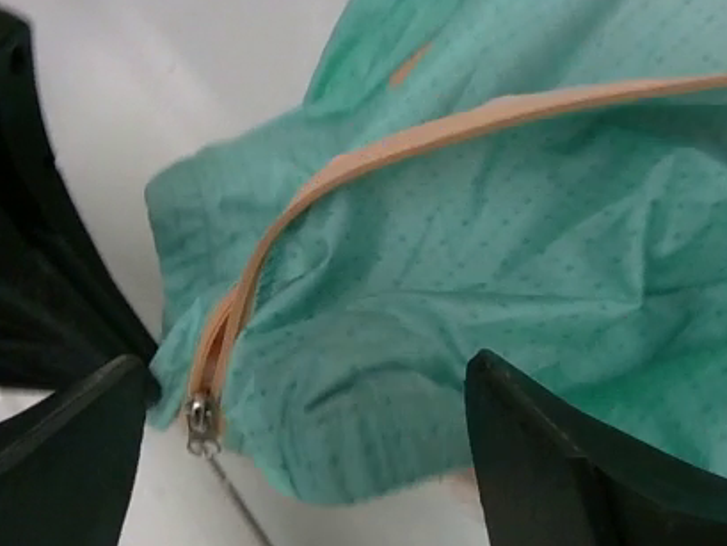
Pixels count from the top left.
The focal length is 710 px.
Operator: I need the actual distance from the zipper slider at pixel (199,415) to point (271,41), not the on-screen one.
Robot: About 8.3 inches.
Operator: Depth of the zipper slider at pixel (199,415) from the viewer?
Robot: About 8.5 inches.
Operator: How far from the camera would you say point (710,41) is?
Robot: About 9.1 inches.
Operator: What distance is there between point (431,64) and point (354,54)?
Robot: About 1.6 inches.
